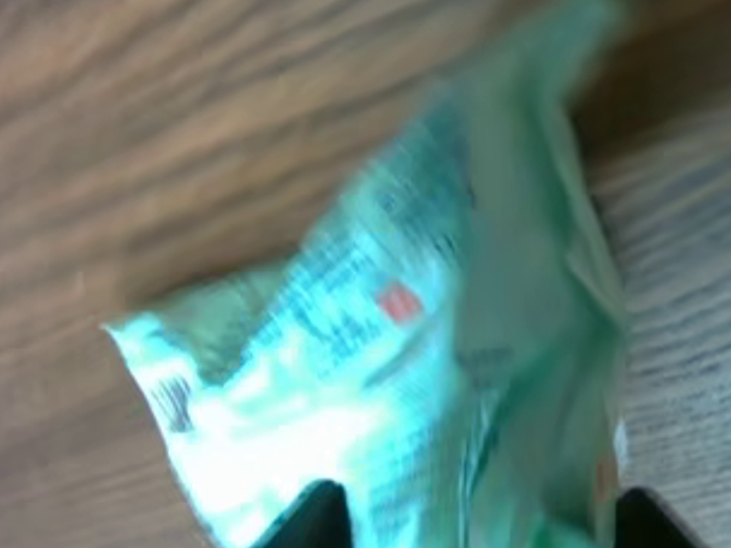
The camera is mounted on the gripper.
1. how far away is the point at column 296, row 63 from the point at column 174, row 304
(in centimetres) A rough figure will do. Tell me briefly.
approx 6 centimeters
2. The point at column 503, row 181 and the point at column 174, row 304: how much farther off is the second one? (in centimetres) A rough figure will do. Tell me briefly.
Around 5 centimeters deeper.
3. How far back from the lens is the point at column 299, row 255? (in centimetres) A rough figure will do. Tell me briefly.
The point at column 299, row 255 sits about 15 centimeters away.
4. For this photo, is the point at column 539, row 328 or the point at column 296, row 63 closer to the camera? Tell me briefly.
The point at column 539, row 328 is in front.
5. Calculate the distance from the point at column 299, row 255 to the point at column 503, row 181. (in centimetres) A rough figure will do. Tell me briefly.
approx 5 centimeters
